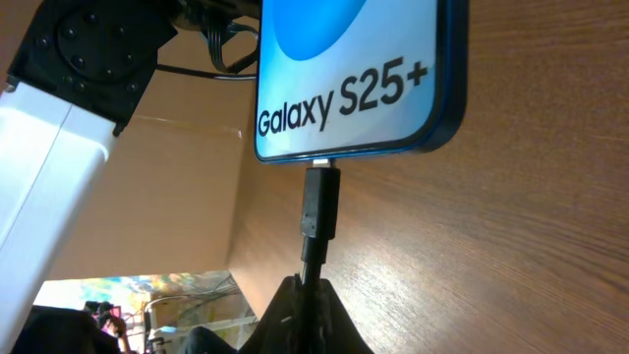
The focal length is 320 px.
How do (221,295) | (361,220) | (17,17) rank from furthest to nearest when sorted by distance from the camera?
1. (221,295)
2. (17,17)
3. (361,220)

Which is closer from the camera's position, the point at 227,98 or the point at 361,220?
the point at 361,220

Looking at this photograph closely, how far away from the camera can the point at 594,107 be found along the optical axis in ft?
0.763

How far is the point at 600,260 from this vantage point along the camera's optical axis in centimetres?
22.3

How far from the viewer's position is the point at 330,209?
0.090 m

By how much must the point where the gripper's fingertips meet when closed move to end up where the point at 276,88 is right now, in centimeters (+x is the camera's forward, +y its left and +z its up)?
(0.5, 1.1, 6.2)

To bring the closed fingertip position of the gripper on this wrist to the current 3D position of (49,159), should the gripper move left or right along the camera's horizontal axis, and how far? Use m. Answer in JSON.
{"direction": "left", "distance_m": 0.150}

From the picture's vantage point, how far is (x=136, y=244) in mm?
781

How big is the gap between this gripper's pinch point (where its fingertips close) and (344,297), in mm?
391

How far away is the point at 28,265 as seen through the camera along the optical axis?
192mm

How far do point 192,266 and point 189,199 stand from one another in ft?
0.633

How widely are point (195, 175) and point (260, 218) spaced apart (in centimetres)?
22.0

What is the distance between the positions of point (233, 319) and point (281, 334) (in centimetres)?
268.0

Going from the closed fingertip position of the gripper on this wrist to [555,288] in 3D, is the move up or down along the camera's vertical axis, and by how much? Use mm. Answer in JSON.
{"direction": "down", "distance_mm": 52}

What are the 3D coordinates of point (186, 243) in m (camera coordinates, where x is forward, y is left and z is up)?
(0.836, 0.330, -0.178)

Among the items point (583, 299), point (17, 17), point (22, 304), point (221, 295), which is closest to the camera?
point (22, 304)

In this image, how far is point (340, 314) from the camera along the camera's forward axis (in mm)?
70

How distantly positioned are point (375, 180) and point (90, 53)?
1.081ft

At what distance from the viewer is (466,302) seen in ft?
0.996

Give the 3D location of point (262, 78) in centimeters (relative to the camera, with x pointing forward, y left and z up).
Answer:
(10.9, 1.7, 3.3)

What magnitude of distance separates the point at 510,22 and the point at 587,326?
256 millimetres

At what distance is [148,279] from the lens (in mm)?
2219

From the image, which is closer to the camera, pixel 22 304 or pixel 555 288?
pixel 22 304

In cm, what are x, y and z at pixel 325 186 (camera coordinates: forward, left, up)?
(8.9, -0.4, -0.3)

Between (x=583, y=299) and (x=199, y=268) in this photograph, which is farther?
(x=199, y=268)

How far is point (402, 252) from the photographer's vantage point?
37.4cm

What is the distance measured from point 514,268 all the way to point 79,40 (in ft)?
1.144
